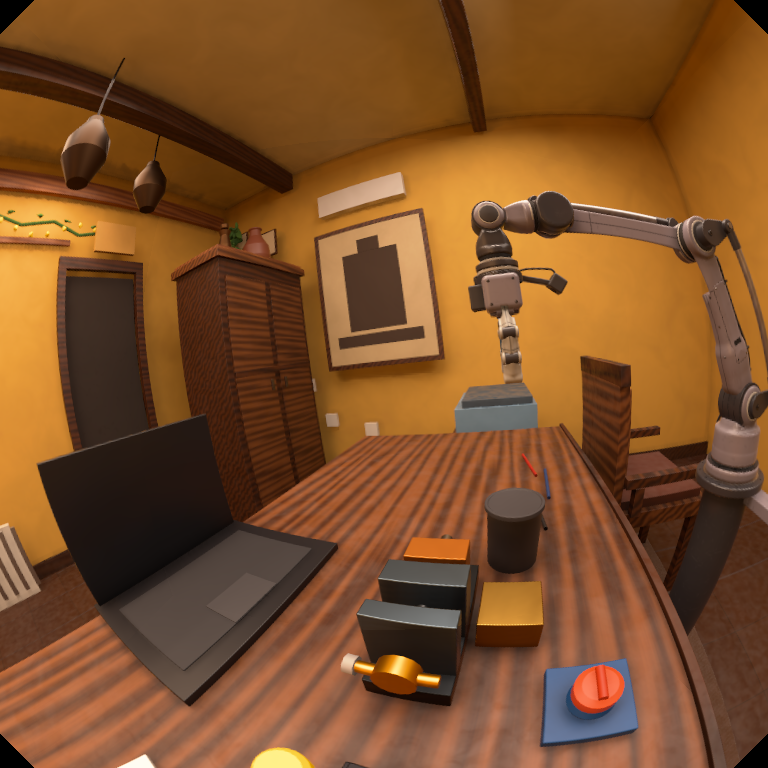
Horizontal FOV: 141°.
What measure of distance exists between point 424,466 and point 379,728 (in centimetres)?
87.2

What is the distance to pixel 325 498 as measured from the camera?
88.6cm

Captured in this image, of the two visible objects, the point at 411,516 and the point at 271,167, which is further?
the point at 271,167

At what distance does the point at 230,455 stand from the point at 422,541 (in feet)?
6.025

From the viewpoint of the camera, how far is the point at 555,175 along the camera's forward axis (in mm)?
1952

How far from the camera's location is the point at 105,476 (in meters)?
0.415

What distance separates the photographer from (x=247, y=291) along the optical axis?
1.951 metres

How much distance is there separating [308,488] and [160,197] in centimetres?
221.5

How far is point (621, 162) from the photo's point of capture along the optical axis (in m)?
1.687

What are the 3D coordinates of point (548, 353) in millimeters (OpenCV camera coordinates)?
(1303, -242, 2238)

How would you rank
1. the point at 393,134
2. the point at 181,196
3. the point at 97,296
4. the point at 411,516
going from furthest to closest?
the point at 181,196
the point at 393,134
the point at 97,296
the point at 411,516

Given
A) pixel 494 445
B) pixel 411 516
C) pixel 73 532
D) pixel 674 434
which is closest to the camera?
pixel 73 532

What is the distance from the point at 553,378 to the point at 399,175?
2.170 m

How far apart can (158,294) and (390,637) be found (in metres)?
3.236

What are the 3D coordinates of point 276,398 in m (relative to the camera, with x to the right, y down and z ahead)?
(-0.784, 0.106, 2.190)

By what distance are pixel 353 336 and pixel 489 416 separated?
1459 mm

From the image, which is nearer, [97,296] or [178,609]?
[178,609]

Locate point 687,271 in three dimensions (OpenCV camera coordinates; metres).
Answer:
(2.600, -0.964, 1.650)

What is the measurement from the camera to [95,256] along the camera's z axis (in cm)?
168.9

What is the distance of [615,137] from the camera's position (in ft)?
5.377

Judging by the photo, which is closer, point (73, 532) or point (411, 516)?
point (73, 532)

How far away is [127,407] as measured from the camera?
2.011 meters

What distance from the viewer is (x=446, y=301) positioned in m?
2.463
